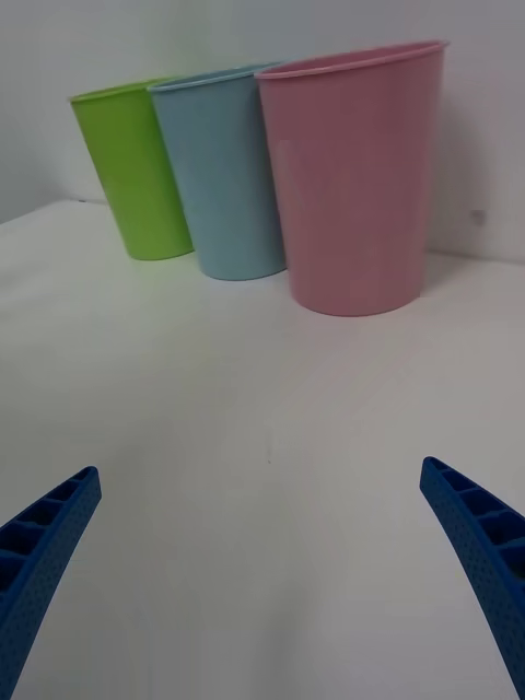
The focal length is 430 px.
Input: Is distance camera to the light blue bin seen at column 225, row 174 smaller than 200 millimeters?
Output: No
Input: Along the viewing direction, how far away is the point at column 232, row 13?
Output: 533 millimeters
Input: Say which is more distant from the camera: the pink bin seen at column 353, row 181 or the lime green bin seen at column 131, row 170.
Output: The lime green bin
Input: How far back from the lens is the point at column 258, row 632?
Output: 220 millimeters
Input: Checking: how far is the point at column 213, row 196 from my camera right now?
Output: 485 millimeters
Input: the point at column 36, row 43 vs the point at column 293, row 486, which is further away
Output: The point at column 36, row 43
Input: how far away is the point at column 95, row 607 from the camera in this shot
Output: 243 millimeters
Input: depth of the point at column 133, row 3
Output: 618 millimeters
